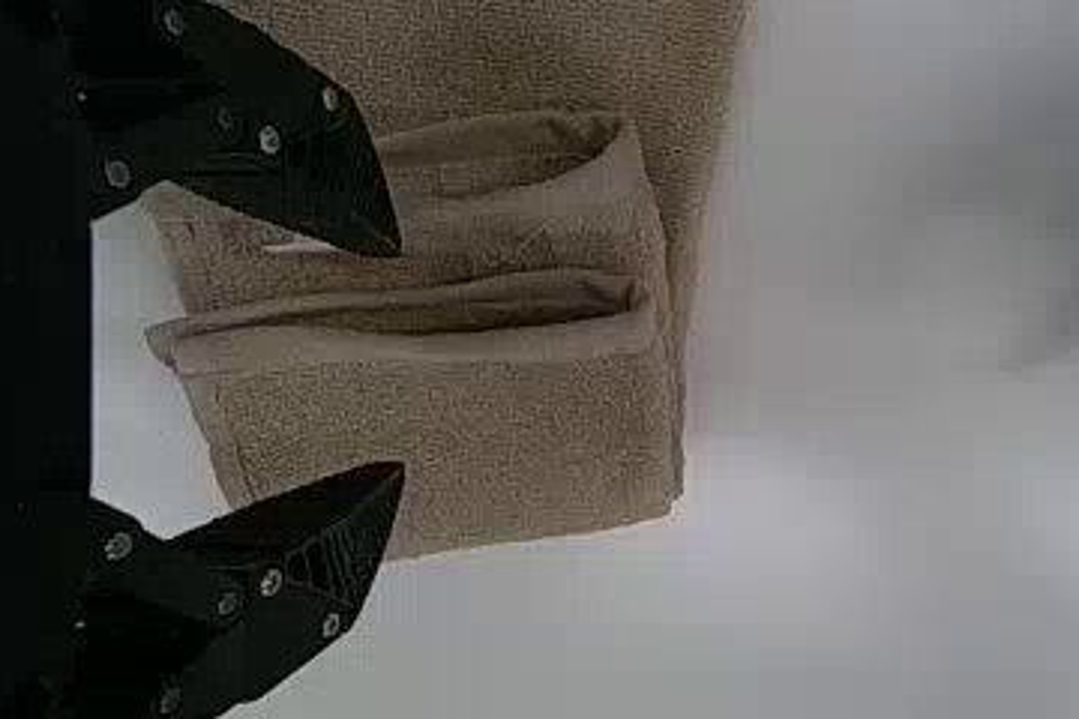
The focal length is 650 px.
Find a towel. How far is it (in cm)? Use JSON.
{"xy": [466, 360], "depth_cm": 25.0}
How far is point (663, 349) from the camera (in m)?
0.257
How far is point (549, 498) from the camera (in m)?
0.273
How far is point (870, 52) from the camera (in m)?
0.254
